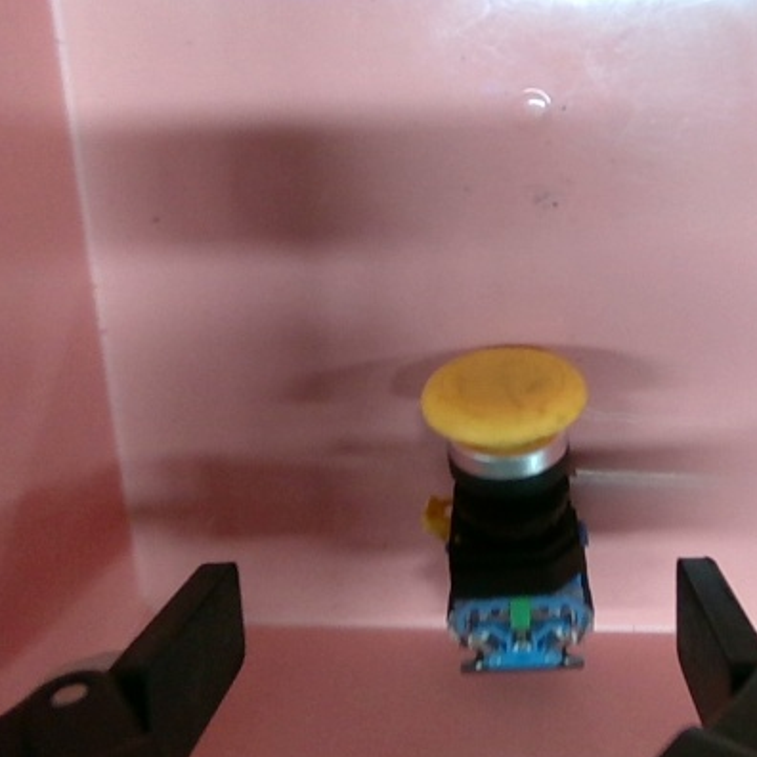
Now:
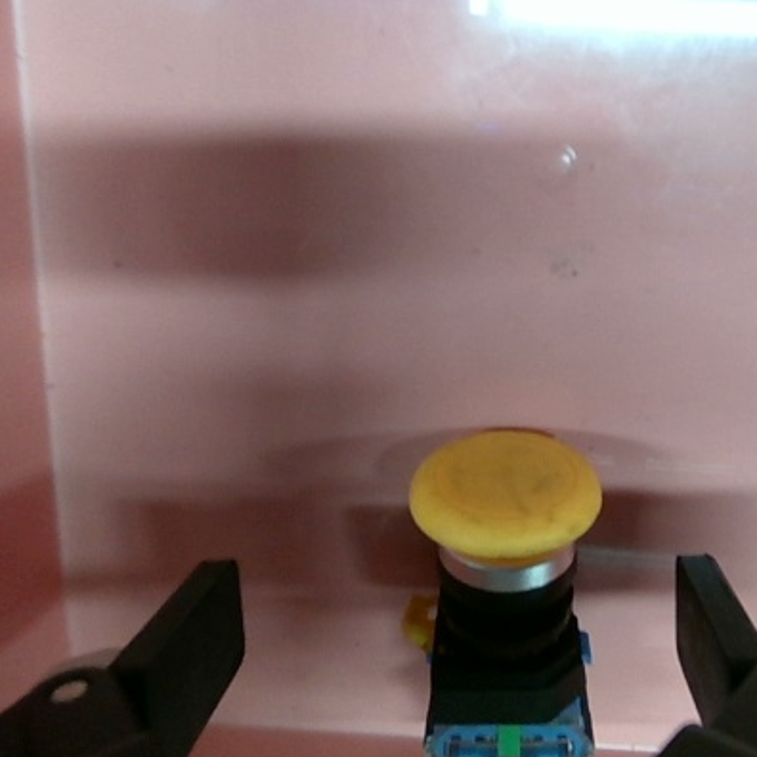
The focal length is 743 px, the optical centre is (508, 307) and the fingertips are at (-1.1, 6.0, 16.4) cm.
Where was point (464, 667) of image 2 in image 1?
[477, 549]
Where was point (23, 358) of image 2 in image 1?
[81, 320]
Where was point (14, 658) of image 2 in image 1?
[87, 606]
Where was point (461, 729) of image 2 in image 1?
[478, 603]
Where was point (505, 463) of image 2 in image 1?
[502, 371]
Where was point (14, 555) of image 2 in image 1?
[82, 506]
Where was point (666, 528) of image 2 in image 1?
[650, 449]
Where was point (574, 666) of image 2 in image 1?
[573, 546]
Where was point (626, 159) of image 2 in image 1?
[593, 100]
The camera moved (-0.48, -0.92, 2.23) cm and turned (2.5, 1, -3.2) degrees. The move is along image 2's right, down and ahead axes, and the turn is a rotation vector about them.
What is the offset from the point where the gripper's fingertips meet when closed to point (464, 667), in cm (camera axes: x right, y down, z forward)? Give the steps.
Match in image 1: (477, 549)
Lens distortion: small
Without the rotation = (477, 549) rotated by (-2.5, -1, 3.2) degrees = (449, 583)
Disparity in y = 583 - 667 = -84 px
Pixels from centre = 583 - 307 = 276 px
Depth = (focal length * move down - pixels from centre * move ahead) / disparity = (743 * (-0.92) - 276 * 2.23) / (-84) = (-683.56 - 615.48) / (-84) = -1299.04 / (-84) = 15.5 cm
Right of the camera = (x - centre x) * depth / focal length = (464 - 508) * 15.5 / 743 = -0.9 cm
Down from the camera = (y - centre y) * depth / focal length = (667 - 307) * 15.5 / 743 = 7.5 cm
From the fingertips = (right, down, depth) - fingertips = (-0.9, 7.5, 15.5) - (-1.1, 6.0, 16.4) = (0.2, 1.5, -0.9) cm
Between the fingers? maybe
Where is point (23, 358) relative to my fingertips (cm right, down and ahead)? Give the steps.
Match in image 1: (81, 320)
Lens distortion: small
Without the rotation = (81, 320) rotated by (-2.5, -1, 3.2) degrees = (62, 328)
Disparity in x = 62 - 23 = 39 px
Pixels from centre = 62 - 508 = -446 px
Depth = (focal length * move right - pixels from centre * move ahead) / disparity = (743 * (-0.48) - (-446) * 2.23) / 39 = (-356.64 - (-994.58)) / 39 = 637.94 / 39 = 16.4 cm
Right of the camera = (x - centre x) * depth / focal length = (23 - 508) * 16.4 / 743 = -10.7 cm
Down from the camera = (y - centre y) * depth / focal length = (358 - 307) * 16.4 / 743 = 1.1 cm
From the fingertips = (right, down, depth) - fingertips = (-10.7, 1.1, 16.4) - (-1.1, 6.0, 16.4) = (-9.6, -4.9, 0.0) cm
Between the fingers? no
